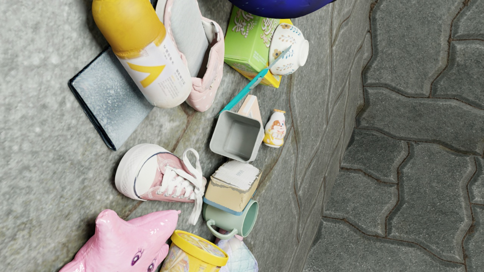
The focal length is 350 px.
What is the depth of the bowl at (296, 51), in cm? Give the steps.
Endpoints: (286, 23), (286, 75)
Real size ≈ 11.3 cm
Apparent size = 75 - 23 = 52 px
Distance = focal length * real size / apparent size = 350 * 11.3 / 52 = 76.1 cm
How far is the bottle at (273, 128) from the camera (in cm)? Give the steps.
Endpoints: (278, 109), (272, 147)
Real size ≈ 11.1 cm
Apparent size = sqrt((278 - 272)^2 + (147 - 109)^2) = 38 px
Distance = focal length * real size / apparent size = 350 * 11.1 / 38 = 102.2 cm
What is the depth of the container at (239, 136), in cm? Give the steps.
Endpoints: (214, 129), (260, 145)
Real size ≈ 10.5 cm
Apparent size = sqrt((260 - 214)^2 + (145 - 129)^2) = 49 px
Distance = focal length * real size / apparent size = 350 * 10.5 / 49 = 75.0 cm
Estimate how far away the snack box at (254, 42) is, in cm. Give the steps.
Endpoints: (277, 19), (261, 84)
Real size ≈ 14.8 cm
Apparent size = sqrt((277 - 261)^2 + (84 - 19)^2) = 67 px
Distance = focal length * real size / apparent size = 350 * 14.8 / 67 = 77.3 cm
